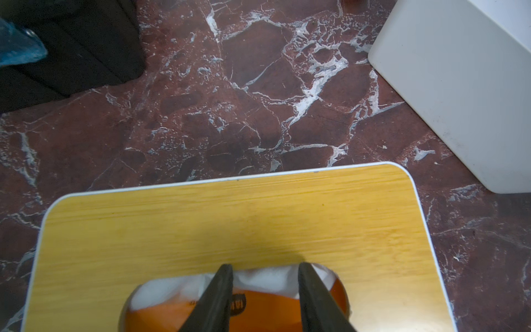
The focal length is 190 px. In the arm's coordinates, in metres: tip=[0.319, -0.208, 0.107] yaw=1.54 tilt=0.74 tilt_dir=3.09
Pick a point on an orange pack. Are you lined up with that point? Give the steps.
Orange pack: at (259, 313)
Where the gripper would land if lowered vertically: (265, 270)
Gap right in the image ≈ -0.003 m
Gap up in the image ≈ -0.020 m
Image right, in the arm's axes = (cos(yaw), sin(yaw)) = (cos(1.54), sin(1.54)) = (0.031, 1.000)
Image up, in the arm's axes = (-sin(yaw), cos(yaw)) = (-1.000, 0.031)
Move = gap right · image right + gap up · image up = -0.003 · (0.031, 1.000) + (-0.020) · (-1.000, 0.031) = (0.020, -0.004) m
New position = tip + move = (0.319, -0.208) + (0.020, -0.004) = (0.339, -0.212) m
Length of the move = √(0.020² + (-0.004)²) = 0.02040 m
Lined up (within 0.02 m)? 0.02040 ≥ 0.02, so no
